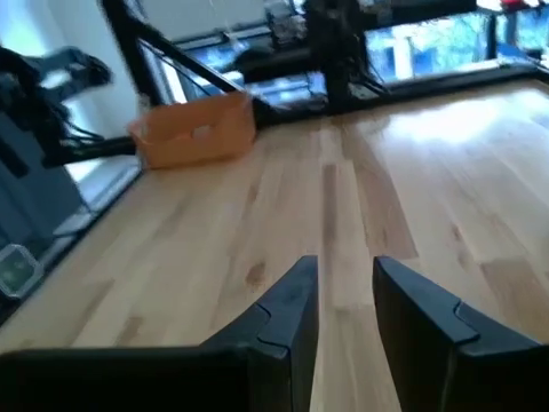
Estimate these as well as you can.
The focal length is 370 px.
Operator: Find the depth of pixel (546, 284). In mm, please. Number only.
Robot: 259
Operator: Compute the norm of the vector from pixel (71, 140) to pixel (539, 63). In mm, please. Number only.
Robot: 948
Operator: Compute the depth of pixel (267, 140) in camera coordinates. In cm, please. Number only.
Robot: 68.1
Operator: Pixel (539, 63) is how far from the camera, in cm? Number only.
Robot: 64.4
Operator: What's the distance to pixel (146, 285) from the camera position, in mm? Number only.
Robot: 387
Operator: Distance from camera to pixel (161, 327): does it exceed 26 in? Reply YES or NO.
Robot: NO
